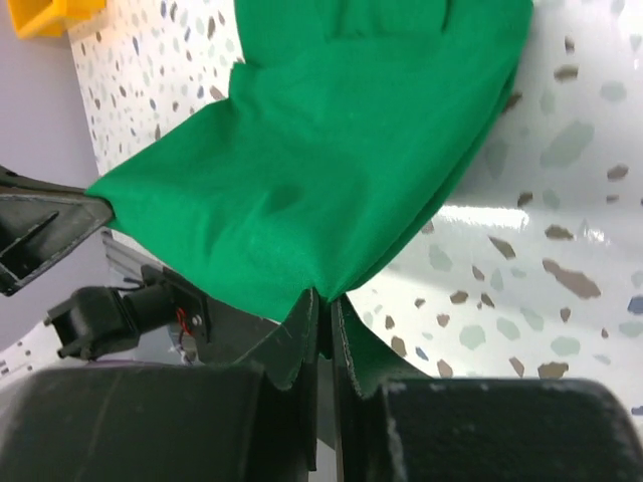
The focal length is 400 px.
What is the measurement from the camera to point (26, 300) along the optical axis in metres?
0.710

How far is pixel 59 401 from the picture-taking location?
32mm

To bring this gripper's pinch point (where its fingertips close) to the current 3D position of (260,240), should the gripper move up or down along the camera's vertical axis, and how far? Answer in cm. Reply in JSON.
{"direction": "up", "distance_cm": 2.1}

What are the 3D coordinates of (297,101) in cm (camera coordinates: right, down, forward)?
(-2.3, -10.5, 28.6)

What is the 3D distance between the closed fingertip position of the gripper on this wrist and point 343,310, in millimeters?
37

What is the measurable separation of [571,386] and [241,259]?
17.1 centimetres

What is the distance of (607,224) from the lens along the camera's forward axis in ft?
0.633

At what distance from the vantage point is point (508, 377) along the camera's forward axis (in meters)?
0.033

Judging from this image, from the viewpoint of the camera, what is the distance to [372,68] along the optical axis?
0.246m

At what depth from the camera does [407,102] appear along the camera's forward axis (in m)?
0.228

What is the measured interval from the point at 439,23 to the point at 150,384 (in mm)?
239

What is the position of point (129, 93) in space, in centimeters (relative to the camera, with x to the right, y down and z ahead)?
(-27.5, -21.1, 53.7)

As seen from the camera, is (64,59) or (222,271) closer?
(222,271)

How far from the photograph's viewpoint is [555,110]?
19.6 cm

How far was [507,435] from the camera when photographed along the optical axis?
0.099 ft

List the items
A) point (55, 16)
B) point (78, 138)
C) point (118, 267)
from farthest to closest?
point (118, 267) > point (78, 138) > point (55, 16)

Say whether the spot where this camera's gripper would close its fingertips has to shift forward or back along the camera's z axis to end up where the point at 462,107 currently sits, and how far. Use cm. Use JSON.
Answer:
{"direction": "forward", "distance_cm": 4.7}

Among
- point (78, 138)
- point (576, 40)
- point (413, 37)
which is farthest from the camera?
point (78, 138)

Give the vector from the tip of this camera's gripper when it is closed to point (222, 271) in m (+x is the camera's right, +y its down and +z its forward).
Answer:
(-0.053, -0.005, 0.053)

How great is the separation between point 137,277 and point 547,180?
687 mm

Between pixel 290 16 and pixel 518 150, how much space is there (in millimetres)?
188

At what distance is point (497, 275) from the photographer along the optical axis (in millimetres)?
240

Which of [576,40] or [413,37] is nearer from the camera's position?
[576,40]

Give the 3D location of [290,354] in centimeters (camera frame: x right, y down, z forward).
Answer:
(-0.8, 2.2, 8.2)

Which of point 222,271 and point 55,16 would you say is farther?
point 55,16

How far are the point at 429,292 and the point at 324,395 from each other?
0.207m

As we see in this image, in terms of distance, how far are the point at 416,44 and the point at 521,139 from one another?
0.081 metres
